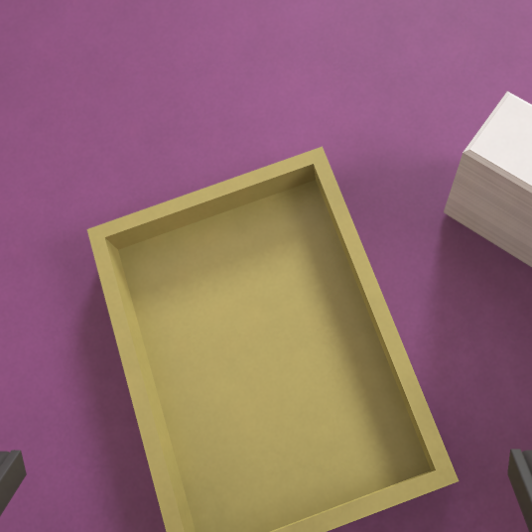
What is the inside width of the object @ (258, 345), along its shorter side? 0.047 metres
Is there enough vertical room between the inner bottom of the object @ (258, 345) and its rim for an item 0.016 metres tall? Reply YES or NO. NO
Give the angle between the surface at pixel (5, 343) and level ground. 0 degrees
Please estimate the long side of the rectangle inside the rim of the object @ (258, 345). 0.066 metres
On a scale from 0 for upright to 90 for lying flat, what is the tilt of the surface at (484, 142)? 90 degrees
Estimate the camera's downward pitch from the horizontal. 71 degrees
